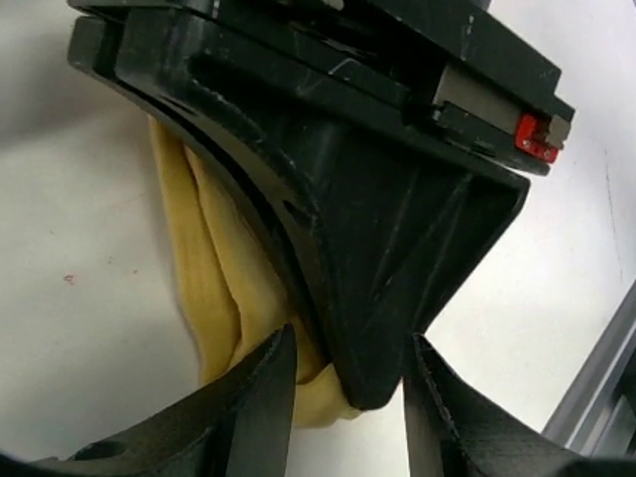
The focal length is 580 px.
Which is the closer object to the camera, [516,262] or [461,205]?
[461,205]

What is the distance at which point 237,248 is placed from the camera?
166 millimetres

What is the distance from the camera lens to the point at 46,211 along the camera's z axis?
6.21 inches

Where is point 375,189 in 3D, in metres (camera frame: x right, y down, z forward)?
(0.013, -0.011, 0.129)

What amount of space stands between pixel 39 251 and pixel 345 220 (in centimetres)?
8.1

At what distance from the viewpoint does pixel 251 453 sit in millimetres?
96

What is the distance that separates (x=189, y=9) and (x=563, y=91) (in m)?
0.355

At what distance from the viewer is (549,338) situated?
0.290 meters

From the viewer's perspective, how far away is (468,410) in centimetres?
8.9

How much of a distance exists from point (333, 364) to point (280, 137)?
0.270ft

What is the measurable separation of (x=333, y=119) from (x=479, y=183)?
50 millimetres

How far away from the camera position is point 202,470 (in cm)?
7.1

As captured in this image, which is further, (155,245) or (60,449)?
(155,245)

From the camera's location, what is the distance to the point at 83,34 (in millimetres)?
122

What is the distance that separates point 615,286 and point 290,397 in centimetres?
29.5

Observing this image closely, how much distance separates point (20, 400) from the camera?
0.141 m

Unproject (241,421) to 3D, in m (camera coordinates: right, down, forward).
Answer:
(-0.012, 0.028, 0.089)

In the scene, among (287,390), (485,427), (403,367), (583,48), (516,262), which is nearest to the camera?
(485,427)

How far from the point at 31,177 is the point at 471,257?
118 millimetres

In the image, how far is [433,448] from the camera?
0.263 feet

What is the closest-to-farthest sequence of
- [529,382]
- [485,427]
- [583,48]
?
[485,427] → [529,382] → [583,48]

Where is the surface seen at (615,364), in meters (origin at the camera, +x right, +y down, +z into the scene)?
(0.175, 0.074, 0.323)
